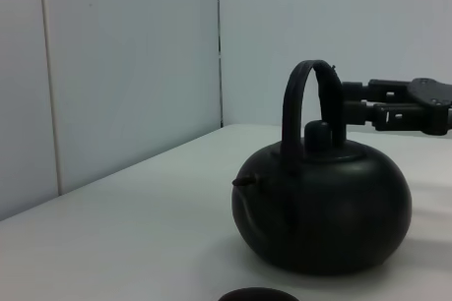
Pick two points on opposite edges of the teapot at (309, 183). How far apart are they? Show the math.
Real span ~ 11.8 cm
Endpoints: (239, 230), (367, 146)
Apparent span = sqrt((367 - 239)**2 + (230 - 146)**2) = 153 px
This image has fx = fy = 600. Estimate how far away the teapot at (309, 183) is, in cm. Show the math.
Depth = focal length * real span / apparent span = 600 * 11.8 / 153 = 46.3 cm
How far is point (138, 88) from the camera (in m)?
0.802
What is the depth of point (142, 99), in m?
0.814
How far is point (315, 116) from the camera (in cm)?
94.9
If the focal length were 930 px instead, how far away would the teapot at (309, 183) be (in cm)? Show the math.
Depth = focal length * real span / apparent span = 930 * 11.8 / 153 = 71.7 cm
